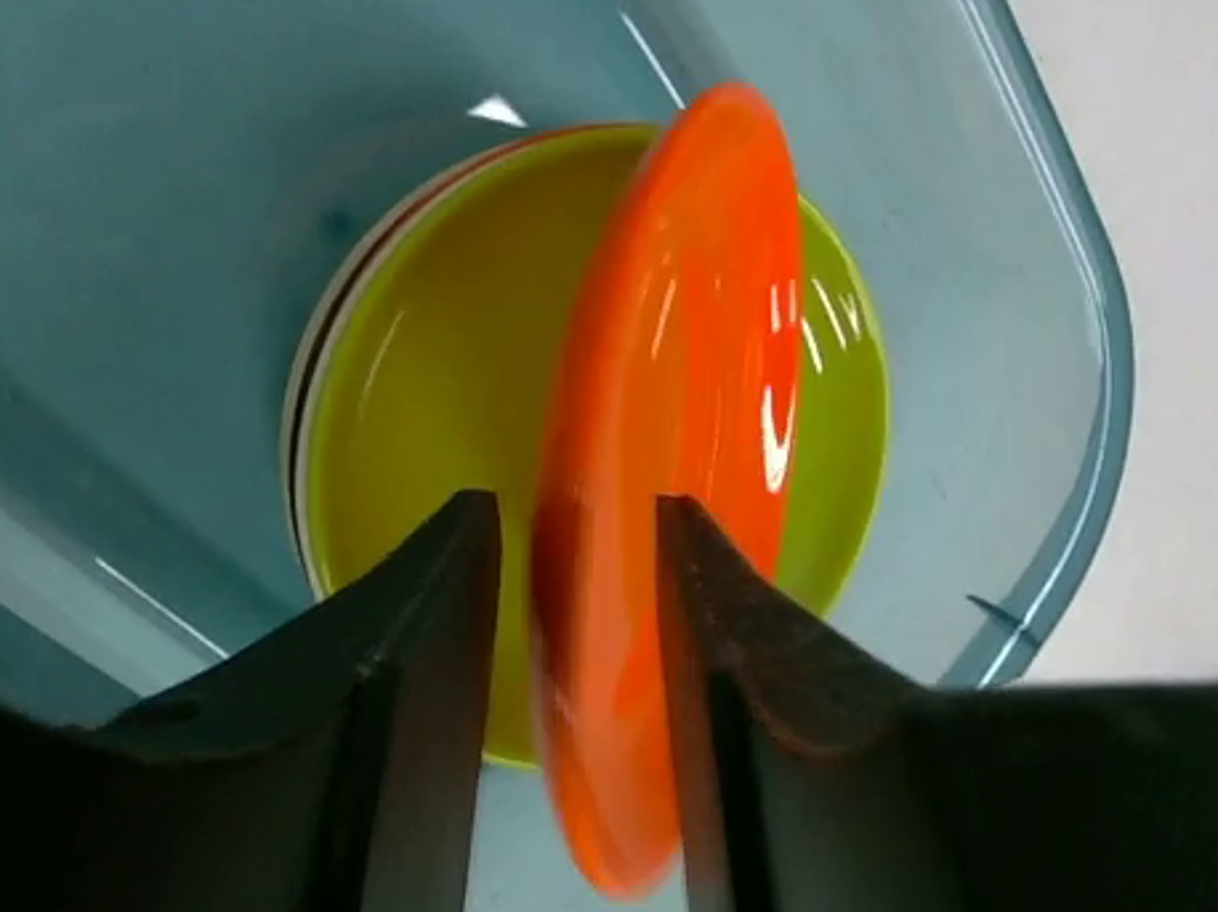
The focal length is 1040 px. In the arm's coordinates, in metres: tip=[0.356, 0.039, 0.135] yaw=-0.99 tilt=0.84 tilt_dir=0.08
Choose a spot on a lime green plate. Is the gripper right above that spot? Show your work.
Lime green plate: pixel (434, 373)
Going straight down, the gripper lands at: (573, 513)
Error right in the image ≈ 0.004 m
Error up in the image ≈ 0.010 m
Image right, in the arm's axes = (cos(yaw), sin(yaw)) = (cos(-0.99), sin(-0.99)) = (0.549, -0.836)
Image up, in the arm's axes = (-sin(yaw), cos(yaw)) = (0.836, 0.549)
Move = error right · image right + error up · image up = 0.004 · (0.549, -0.836) + 0.010 · (0.836, 0.549) = (0.011, 0.002) m
New position = tip + move = (0.356, 0.039) + (0.011, 0.002) = (0.367, 0.041) m
Distance to move = √(0.011² + 0.002²) = 0.011 m
Lined up (within 0.02 m)? 0.011 < 0.02, so yes
